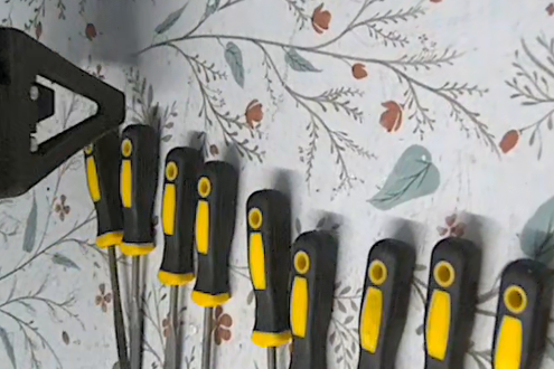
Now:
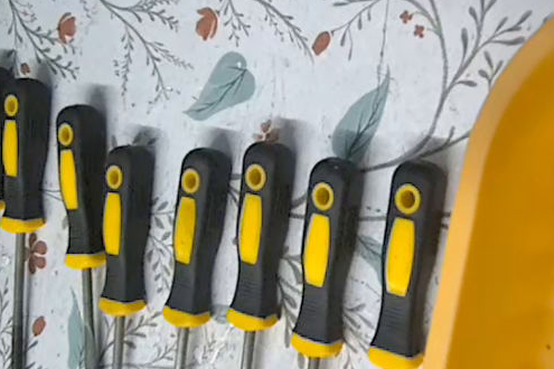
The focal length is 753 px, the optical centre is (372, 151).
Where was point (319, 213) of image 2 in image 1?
[512, 315]
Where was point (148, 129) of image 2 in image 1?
[331, 214]
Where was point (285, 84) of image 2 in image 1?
[472, 180]
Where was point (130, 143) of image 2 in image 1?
[315, 228]
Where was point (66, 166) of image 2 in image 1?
[255, 247]
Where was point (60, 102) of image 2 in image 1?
[248, 185]
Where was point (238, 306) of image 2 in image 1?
out of view
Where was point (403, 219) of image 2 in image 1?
out of view
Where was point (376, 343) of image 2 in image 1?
out of view
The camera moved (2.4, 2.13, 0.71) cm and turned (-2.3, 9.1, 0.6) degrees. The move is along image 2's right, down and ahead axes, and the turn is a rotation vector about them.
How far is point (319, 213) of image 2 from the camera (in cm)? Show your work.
In image 1: (512, 315)
Lens distortion: small, but non-square pixels can throw off triangulation
Estimated depth: about 24.6 cm
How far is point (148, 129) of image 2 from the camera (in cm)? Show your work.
In image 1: (331, 214)
Lens distortion: small
Corrected for the turn = (331, 214) rotated by (2.3, -9.1, -0.6) degrees = (210, 186)
Shift in x = 210 - 148 = 62 px
Pixels from centre = 210 - 372 = -162 px
Depth = (focal length * move right - pixels from centre * move ahead) / shift = (753 * 2.4 - (-162) * 0.71) / 62 = (1807.2 - (-115.02)) / 62 = 1922.22 / 62 = 31.0 cm
